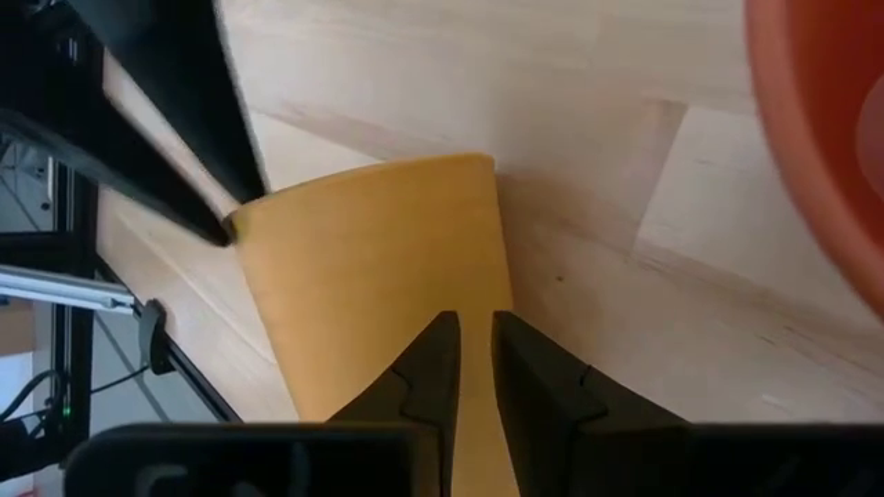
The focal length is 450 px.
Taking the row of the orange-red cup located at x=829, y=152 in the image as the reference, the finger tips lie below it.
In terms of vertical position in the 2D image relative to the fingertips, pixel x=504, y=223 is further up.
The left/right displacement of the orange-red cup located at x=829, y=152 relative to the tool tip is 8cm to the right.
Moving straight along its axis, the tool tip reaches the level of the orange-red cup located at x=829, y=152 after 1cm.
